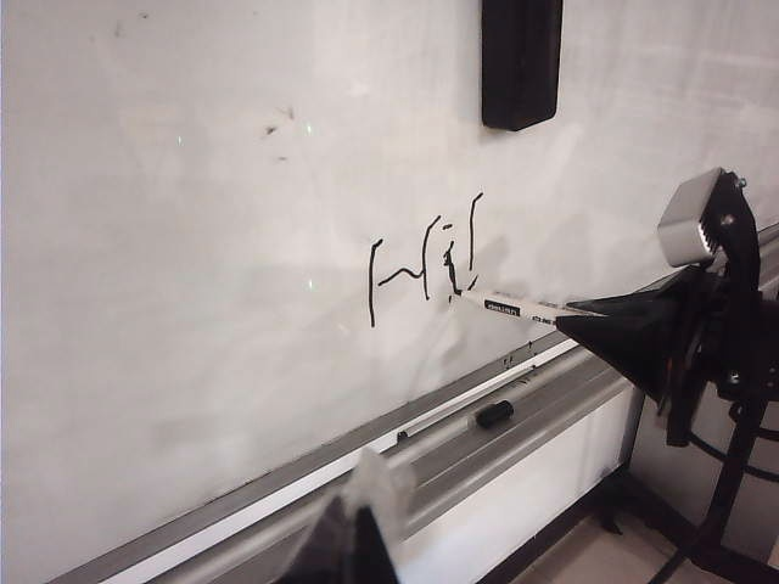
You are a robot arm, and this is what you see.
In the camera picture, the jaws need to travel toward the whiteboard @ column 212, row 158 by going up.
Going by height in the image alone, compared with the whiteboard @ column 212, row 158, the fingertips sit lower.
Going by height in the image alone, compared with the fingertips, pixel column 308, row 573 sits lower.
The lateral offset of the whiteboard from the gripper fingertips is 78 millimetres to the left.
